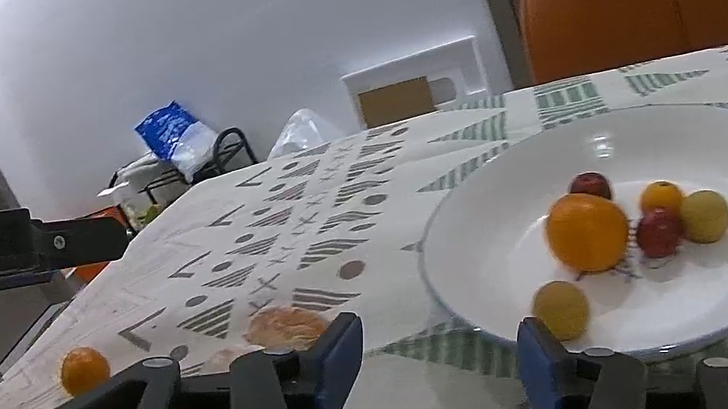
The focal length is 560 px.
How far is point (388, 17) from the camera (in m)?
1.744
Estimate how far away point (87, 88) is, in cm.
203.8
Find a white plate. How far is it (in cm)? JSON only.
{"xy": [485, 252], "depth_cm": 30.0}
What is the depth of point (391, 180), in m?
0.460
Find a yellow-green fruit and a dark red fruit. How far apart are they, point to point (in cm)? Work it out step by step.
Yellow-green fruit: at (559, 301), depth ~ 23.0 cm
Dark red fruit: at (657, 235), depth ~ 25.4 cm
Offset in the image plane ~ 6.1 cm
Depth offset = 25.4 - 23.0 = 2.4 cm
Distance = sqrt(offset in the image plane**2 + depth offset**2) = sqrt(6.1**2 + 2.4**2) = 6.6 cm
